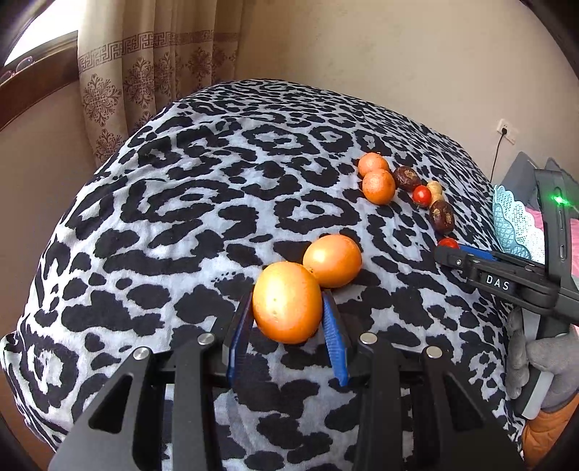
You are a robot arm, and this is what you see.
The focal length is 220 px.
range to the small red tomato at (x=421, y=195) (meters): 0.24
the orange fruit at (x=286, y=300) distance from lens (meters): 0.10
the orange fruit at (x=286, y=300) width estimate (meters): 0.03
